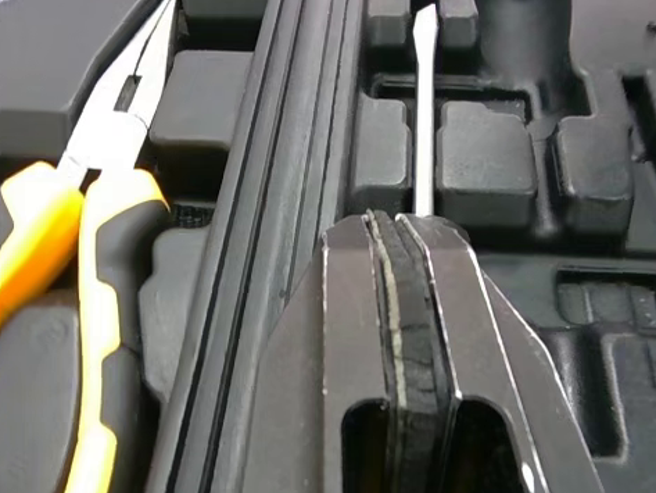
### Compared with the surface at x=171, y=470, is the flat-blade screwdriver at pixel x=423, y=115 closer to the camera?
no

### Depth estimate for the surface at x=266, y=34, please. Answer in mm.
roughly 141 millimetres

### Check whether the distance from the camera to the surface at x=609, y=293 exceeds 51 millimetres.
yes

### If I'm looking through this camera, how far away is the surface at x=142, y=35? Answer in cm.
roughly 15 centimetres

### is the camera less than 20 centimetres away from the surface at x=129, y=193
yes

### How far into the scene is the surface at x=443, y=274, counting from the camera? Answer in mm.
roughly 68 millimetres

